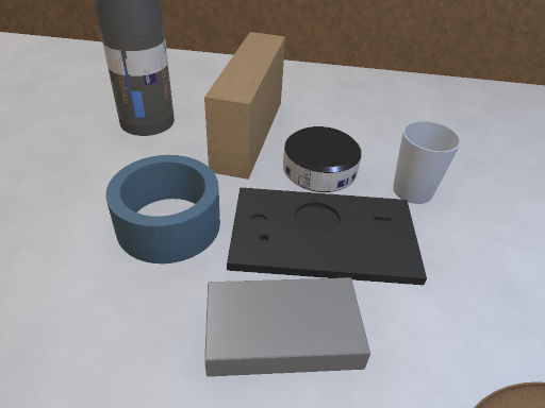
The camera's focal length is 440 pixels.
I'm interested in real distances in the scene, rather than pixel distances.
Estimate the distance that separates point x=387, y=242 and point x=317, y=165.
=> 107 millimetres
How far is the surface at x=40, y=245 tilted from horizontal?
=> 0°
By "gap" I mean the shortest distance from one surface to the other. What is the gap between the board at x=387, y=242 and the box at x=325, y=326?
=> 17 millimetres
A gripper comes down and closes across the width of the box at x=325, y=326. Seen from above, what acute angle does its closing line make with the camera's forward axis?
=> 4°
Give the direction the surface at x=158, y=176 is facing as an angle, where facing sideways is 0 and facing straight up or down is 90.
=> 0°
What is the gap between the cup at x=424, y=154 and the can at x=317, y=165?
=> 38 millimetres
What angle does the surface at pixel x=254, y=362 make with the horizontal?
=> 88°
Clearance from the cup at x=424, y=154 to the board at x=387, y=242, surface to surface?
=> 8 millimetres
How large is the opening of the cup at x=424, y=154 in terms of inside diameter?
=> 53 millimetres
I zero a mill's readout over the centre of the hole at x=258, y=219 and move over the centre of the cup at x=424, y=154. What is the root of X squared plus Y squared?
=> 181 millimetres
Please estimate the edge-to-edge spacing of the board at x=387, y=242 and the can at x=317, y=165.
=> 9 millimetres
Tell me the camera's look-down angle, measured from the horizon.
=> 42°
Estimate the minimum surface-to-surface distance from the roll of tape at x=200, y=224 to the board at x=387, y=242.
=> 14 millimetres
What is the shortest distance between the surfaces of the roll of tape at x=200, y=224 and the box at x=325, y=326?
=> 49 millimetres
